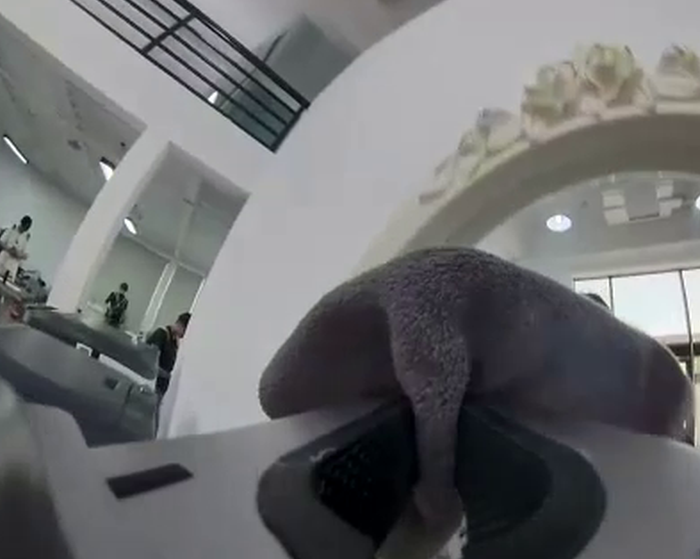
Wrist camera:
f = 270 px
how far away is the spot at (478,177) from the camera in this shot
Report lengths in m. Roughly is fine. Use a full sentence.
Answer: The spot at (478,177) has a depth from the camera of 0.19 m.
How far away from the viewer does the spot at (250,178) sit, in m? Roughly is fine. Use a full sentence.
Answer: The z-distance from the camera to the spot at (250,178) is 2.25 m.
Please compute the straight-line distance between the spot at (373,385) and the spot at (389,234). Report lengths in m. Roughly is fine. Use a full sentence.
Answer: A string stretched from the spot at (373,385) to the spot at (389,234) would measure 0.17 m.
Pick the farther one: the spot at (223,177) or the spot at (373,385). Use a full sentence.
Answer: Between the spot at (223,177) and the spot at (373,385), the more distant from the lens is the spot at (223,177).
What's the depth of the spot at (385,246) in this frame, in m? Roughly is fine. Use a full sentence.
Answer: The spot at (385,246) lies at roughly 0.25 m from the camera.
